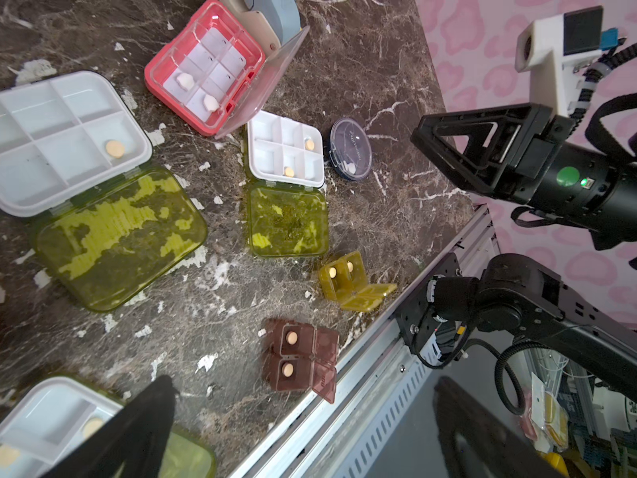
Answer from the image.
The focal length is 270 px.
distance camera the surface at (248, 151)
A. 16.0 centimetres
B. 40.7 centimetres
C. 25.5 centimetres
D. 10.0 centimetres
C
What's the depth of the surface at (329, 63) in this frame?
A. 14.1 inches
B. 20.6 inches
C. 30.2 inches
A
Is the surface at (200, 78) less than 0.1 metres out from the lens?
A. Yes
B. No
B
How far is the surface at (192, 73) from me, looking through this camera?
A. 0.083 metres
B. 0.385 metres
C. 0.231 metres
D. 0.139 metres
C
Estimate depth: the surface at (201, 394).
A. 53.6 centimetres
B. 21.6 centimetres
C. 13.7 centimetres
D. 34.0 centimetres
B
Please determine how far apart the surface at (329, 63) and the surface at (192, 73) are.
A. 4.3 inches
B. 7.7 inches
B
